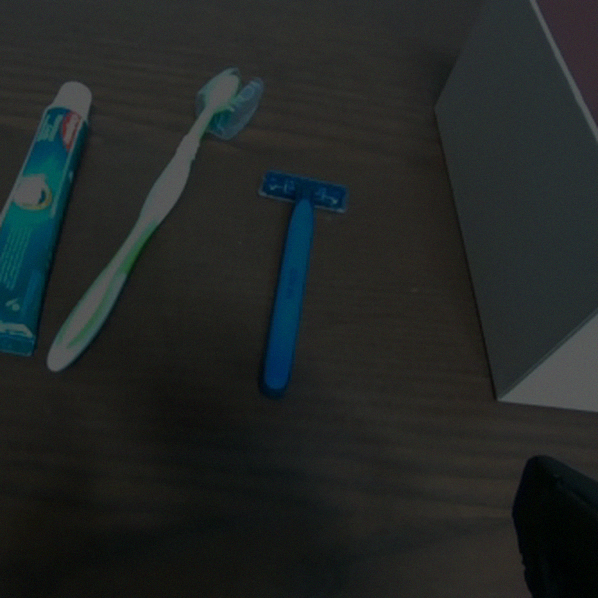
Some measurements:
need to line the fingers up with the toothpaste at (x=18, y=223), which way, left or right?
Left
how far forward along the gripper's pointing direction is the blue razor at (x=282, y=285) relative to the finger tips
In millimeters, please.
148 mm
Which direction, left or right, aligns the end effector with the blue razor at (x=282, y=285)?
Right
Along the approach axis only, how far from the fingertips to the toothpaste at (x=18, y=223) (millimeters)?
156 mm
